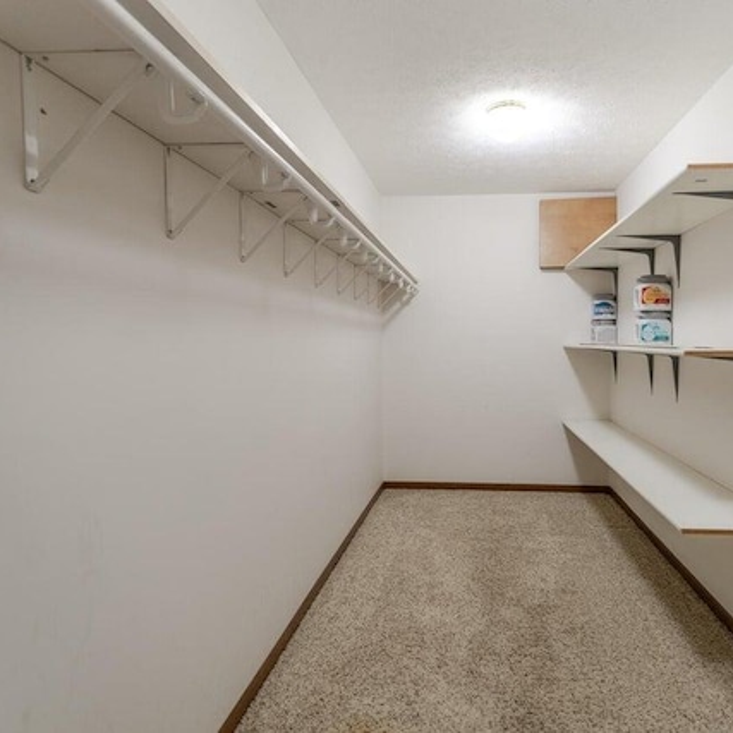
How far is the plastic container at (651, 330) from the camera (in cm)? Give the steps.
Endpoints: (635, 328), (672, 328)
Physical span ≈ 18.2 cm
Apparent span = 672 - 635 = 37 px
Focal length ≈ 460 px
Depth = focal length · physical span / apparent span = 460 · 18.2 / 37 = 226.3 cm
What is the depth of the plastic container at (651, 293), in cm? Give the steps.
Endpoints: (634, 293), (673, 293)
Physical span ≈ 19.0 cm
Apparent span = 673 - 634 = 39 px
Depth = focal length · physical span / apparent span = 460 · 19.0 / 39 = 224.1 cm
